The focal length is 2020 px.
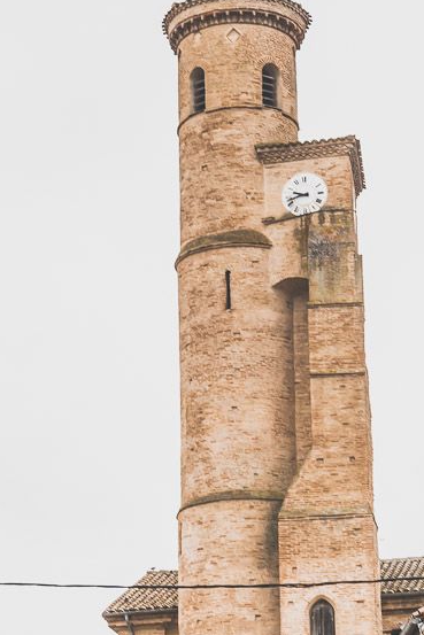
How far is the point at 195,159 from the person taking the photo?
2149 inches

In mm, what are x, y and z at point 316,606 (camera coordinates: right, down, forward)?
(2494, 6902, 48298)

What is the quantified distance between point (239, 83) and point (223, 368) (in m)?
8.21

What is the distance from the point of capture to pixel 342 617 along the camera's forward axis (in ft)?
157

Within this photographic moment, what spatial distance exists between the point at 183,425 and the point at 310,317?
4526 mm

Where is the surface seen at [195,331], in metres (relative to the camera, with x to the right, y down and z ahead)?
(-0.42, 0.36, 52.55)

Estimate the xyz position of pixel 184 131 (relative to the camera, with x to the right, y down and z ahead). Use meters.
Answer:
(-0.76, -5.12, 55.59)

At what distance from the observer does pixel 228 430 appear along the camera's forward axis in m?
51.2

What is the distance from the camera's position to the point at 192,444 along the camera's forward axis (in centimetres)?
5178

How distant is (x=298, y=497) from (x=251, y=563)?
2074mm

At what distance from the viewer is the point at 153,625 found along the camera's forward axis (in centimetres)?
5771

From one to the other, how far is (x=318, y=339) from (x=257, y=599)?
6621mm

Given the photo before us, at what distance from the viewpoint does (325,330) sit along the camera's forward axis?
50.6 meters

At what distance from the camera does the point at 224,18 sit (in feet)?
181

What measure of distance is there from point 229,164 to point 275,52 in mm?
3843

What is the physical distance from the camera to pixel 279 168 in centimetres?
5343

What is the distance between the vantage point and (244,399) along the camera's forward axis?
51334 mm

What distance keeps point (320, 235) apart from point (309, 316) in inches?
91.7
